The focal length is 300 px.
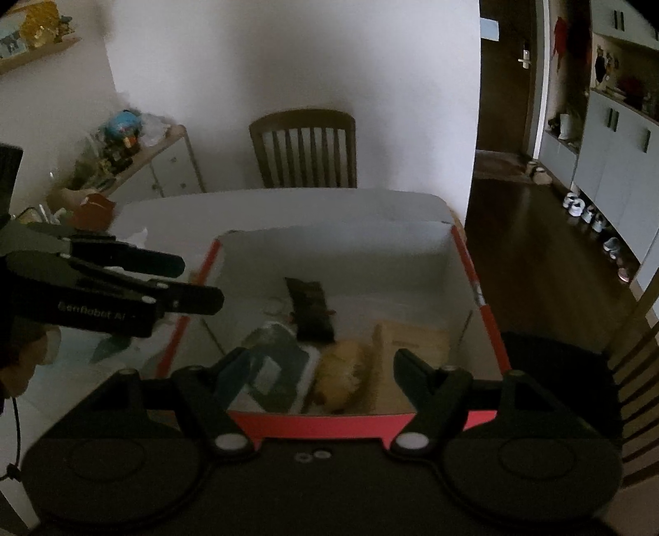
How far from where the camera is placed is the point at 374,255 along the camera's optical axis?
349 millimetres

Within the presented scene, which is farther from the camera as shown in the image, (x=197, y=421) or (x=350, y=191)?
(x=350, y=191)

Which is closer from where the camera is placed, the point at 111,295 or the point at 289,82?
the point at 111,295

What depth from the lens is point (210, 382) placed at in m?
0.095

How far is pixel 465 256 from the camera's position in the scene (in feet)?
0.910

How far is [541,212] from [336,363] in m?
2.173

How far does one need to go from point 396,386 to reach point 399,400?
1.2 cm

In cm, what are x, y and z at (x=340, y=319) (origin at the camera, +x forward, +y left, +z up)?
(36.7, -2.2, -4.5)

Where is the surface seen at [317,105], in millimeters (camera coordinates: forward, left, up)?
(1069, 20, 693)

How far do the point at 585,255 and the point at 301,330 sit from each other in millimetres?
1974

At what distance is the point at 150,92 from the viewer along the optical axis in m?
1.042

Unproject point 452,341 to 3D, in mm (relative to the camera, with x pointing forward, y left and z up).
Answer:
(313, -143, -65)

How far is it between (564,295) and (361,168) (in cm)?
120.6

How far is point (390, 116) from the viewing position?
3.474 feet

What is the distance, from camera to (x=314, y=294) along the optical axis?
0.341 meters

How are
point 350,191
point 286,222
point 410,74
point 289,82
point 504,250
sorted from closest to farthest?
1. point 286,222
2. point 350,191
3. point 410,74
4. point 289,82
5. point 504,250

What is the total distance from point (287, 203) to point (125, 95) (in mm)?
1229

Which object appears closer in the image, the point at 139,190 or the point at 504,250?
the point at 139,190

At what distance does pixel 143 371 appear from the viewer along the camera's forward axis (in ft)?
1.114

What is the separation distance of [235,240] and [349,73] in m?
0.975

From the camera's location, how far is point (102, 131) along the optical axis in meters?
0.974

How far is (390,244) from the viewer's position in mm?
336

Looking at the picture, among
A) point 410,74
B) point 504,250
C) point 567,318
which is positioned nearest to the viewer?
point 410,74
